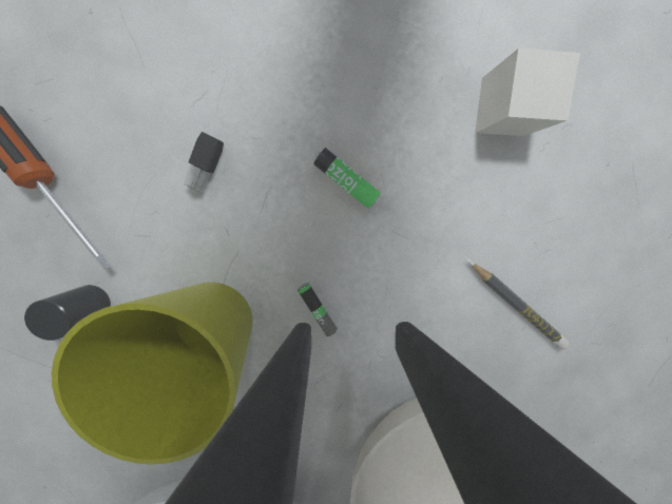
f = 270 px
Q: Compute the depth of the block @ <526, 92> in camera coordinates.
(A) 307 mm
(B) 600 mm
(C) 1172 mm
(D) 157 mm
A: (D)
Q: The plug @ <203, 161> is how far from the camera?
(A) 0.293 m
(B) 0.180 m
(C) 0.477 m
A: (B)
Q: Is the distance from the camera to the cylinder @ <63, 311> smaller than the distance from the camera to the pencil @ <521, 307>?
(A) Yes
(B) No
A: (A)
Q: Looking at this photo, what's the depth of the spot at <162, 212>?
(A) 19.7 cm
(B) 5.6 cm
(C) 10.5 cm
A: (A)
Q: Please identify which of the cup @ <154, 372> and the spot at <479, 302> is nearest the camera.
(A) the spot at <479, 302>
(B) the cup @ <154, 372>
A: (B)
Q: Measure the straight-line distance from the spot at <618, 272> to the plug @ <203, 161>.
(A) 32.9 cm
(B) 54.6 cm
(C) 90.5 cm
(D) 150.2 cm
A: (A)
